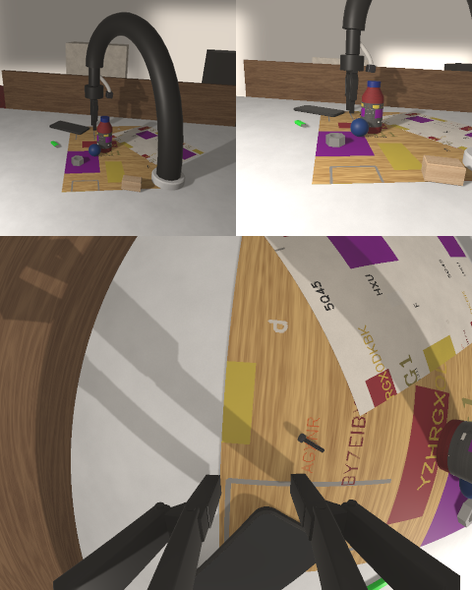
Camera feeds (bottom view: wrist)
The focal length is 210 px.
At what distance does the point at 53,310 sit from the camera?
0.195 metres

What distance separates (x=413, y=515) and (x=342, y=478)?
10.3 cm

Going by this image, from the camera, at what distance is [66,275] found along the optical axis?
0.185 meters

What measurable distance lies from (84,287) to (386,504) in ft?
1.578

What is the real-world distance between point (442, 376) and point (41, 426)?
52.3cm

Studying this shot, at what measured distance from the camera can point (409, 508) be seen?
4.92 inches

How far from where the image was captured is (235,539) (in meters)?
0.129

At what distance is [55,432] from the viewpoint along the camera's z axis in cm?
27.5

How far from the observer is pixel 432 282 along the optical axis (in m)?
0.102

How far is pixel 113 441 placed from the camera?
13.8 cm

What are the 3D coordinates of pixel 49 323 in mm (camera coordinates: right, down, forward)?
(-280, -131, 198)

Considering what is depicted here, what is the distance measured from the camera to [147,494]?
140 mm

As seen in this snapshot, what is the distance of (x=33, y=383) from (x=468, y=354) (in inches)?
21.65

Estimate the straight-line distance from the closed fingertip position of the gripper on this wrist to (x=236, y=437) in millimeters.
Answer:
34

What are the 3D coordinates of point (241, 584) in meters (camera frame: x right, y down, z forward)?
(0.001, 0.146, 0.134)

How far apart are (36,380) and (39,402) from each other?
3.7 centimetres

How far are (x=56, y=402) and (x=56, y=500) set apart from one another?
20.3 centimetres

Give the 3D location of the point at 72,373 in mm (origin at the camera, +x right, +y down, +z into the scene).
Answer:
(-296, -70, 286)

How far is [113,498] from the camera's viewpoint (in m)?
0.143

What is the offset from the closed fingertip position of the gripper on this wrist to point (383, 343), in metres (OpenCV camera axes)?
(0.092, -0.097, -0.013)
